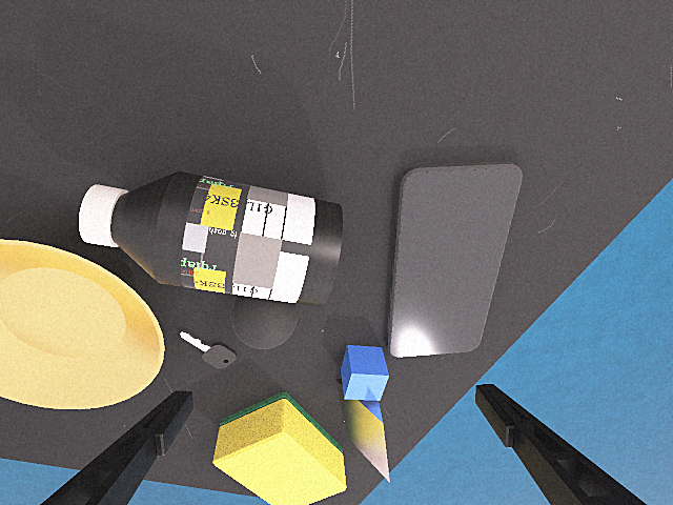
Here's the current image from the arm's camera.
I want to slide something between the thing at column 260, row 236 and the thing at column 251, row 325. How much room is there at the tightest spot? 0.8cm.
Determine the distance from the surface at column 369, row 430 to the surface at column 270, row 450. 8.0cm.
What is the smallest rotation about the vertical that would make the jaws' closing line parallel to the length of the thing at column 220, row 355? 50°.
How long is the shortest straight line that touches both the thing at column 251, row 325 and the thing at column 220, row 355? 3.8cm.
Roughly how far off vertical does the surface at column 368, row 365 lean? 0°.
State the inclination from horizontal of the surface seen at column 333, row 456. 90°.
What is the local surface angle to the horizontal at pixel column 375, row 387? 0°.
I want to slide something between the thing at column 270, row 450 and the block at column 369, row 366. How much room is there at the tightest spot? 5.1cm.
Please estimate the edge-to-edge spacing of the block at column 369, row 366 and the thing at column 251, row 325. 5.7cm.
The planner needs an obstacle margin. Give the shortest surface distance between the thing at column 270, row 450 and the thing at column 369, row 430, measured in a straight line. 1.1cm.
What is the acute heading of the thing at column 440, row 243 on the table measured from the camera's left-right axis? 89°.
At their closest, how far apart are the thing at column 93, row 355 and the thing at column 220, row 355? 2.0cm.
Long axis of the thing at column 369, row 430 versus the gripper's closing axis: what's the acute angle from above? 83°.
